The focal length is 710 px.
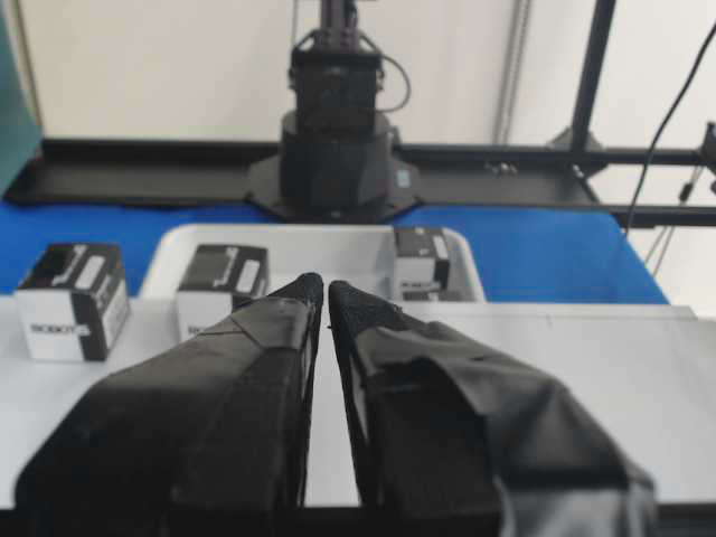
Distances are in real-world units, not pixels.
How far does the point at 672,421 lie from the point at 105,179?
675 mm

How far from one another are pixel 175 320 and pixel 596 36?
0.66 m

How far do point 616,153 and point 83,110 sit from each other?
1.13 m

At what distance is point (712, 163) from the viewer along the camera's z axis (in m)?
0.91

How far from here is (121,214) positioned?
0.78 m

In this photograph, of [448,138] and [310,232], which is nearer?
[310,232]

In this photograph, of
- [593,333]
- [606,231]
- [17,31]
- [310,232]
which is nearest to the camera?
[593,333]

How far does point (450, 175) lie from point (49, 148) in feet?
1.70

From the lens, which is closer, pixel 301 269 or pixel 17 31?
pixel 301 269

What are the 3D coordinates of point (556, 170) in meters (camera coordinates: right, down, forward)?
(0.275, -0.121, 0.922)

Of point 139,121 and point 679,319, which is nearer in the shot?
point 679,319

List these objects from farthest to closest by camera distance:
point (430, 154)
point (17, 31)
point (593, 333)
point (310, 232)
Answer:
point (17, 31) → point (430, 154) → point (310, 232) → point (593, 333)

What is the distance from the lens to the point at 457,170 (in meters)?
0.91

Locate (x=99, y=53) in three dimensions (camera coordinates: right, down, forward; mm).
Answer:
(-513, -440, 1484)

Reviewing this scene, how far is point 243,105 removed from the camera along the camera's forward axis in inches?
60.95

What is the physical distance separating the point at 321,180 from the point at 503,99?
3.062 ft

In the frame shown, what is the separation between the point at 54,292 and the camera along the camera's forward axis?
41.7 centimetres

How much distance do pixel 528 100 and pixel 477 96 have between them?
116 millimetres

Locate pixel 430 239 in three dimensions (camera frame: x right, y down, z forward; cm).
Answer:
(7.8, -2.2, 65.0)

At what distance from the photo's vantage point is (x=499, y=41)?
1.51 m

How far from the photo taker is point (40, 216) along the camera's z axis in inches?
30.12

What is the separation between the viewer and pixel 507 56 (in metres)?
1.53

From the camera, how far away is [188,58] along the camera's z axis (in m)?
1.49
